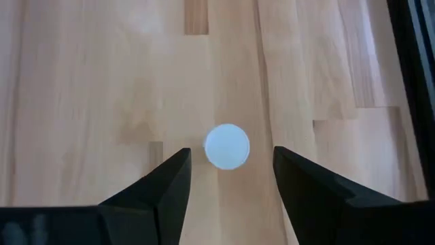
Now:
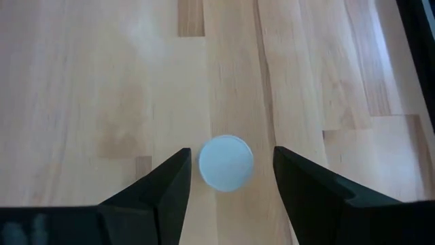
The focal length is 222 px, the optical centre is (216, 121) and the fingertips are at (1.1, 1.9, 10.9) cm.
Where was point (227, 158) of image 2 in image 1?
[228, 143]
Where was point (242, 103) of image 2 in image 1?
[242, 96]
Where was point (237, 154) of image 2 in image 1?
[236, 139]
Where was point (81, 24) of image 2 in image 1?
[97, 23]
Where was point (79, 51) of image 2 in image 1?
[95, 48]
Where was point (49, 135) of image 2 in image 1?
[73, 125]
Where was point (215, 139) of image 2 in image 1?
[218, 127]
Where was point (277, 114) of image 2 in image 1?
[273, 106]
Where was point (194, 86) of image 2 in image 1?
[199, 80]
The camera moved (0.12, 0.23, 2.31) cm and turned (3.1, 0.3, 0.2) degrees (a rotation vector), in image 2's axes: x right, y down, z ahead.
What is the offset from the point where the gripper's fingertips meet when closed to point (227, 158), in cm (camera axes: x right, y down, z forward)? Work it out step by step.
Match in image 1: (228, 143)
Lens distortion: small
Without the rotation = (228, 143) rotated by (-3.1, -0.3, -0.2) degrees = (227, 155)
Parallax in y = 155 - 158 = -3 px, too small to triangulate
Depth by eye ≈ 10.3 cm
Right of the camera = (x - centre x) · depth / focal length = (227 - 216) · 10.3 / 222 = 0.5 cm
Down from the camera = (y - centre y) · depth / focal length = (158 - 121) · 10.3 / 222 = 1.7 cm
Offset = (right, down, depth) - fingertips = (0.5, 1.7, 10.3) - (1.1, 1.9, 10.9) = (-0.6, -0.2, -0.6) cm
Between the fingers? yes
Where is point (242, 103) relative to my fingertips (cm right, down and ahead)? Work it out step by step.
Match in image 1: (242, 96)
Lens distortion: small
Without the rotation = (242, 96) rotated by (-3.1, -0.3, -0.2) degrees = (241, 108)
Parallax in y = 108 - 103 = 5 px, too small to triangulate
Depth by eye ≈ 17.5 cm
Right of the camera = (x - centre x) · depth / focal length = (242 - 216) · 17.5 / 222 = 2.0 cm
Down from the camera = (y - centre y) · depth / focal length = (103 - 121) · 17.5 / 222 = -1.4 cm
Offset = (right, down, depth) - fingertips = (2.0, -1.4, 17.5) - (1.1, 1.9, 10.9) = (0.9, -3.3, 6.6) cm
Between the fingers? no
